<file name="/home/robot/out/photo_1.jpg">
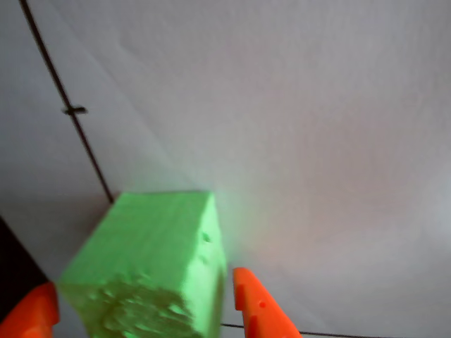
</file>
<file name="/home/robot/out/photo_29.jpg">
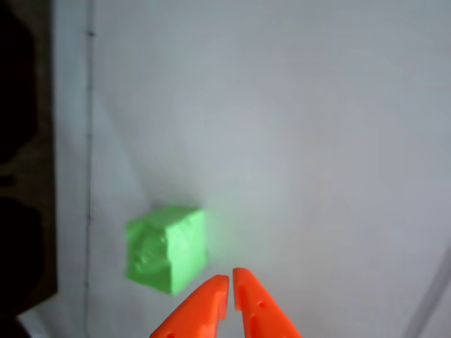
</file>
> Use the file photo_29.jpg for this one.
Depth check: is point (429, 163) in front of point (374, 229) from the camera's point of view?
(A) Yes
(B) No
A
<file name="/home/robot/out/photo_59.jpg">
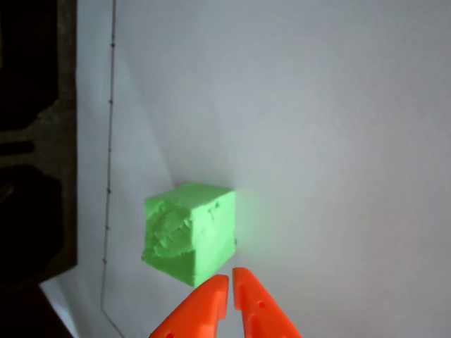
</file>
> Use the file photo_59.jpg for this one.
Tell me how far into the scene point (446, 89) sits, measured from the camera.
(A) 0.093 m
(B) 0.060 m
A
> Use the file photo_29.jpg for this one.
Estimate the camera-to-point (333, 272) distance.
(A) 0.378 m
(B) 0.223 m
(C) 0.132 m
B
